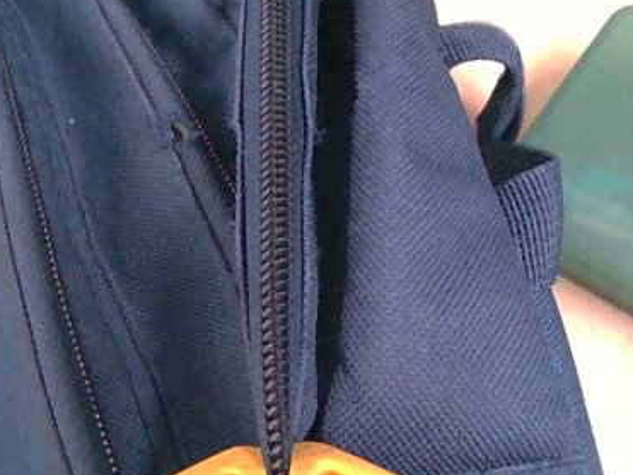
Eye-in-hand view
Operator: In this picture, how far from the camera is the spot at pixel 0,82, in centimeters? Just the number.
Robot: 17.6
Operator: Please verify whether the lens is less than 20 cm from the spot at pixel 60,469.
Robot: yes
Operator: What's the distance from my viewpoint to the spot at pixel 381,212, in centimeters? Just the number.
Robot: 11.2
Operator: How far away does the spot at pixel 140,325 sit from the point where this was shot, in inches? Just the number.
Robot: 6.4
